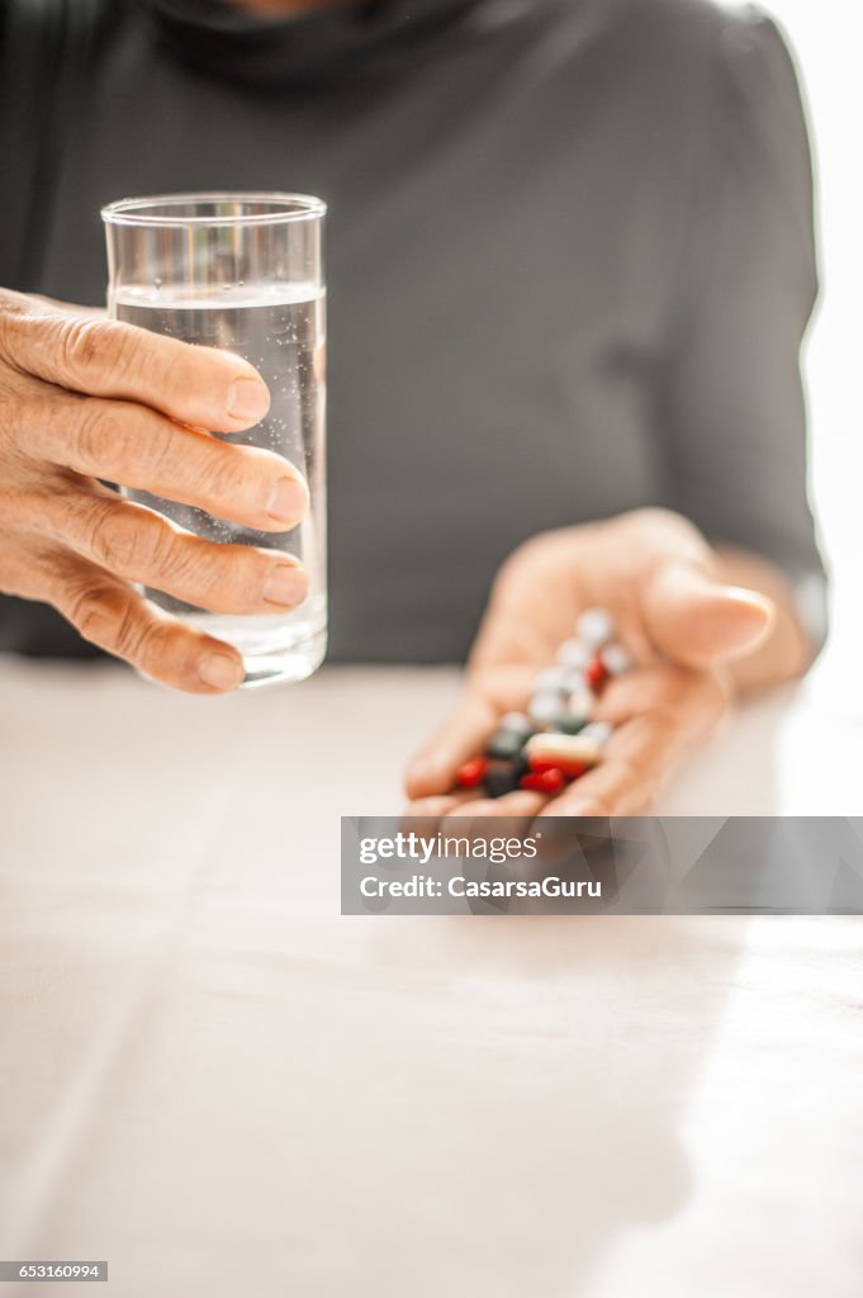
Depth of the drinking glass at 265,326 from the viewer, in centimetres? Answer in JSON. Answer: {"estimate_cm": 51.9}
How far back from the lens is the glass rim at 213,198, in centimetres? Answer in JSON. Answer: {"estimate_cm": 54.1}
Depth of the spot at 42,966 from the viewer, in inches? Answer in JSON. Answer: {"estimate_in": 21.5}
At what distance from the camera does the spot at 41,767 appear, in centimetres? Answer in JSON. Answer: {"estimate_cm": 66.3}
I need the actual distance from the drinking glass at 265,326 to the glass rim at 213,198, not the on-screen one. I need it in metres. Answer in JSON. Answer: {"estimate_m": 0.049}
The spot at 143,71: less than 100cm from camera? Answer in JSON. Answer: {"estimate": true}
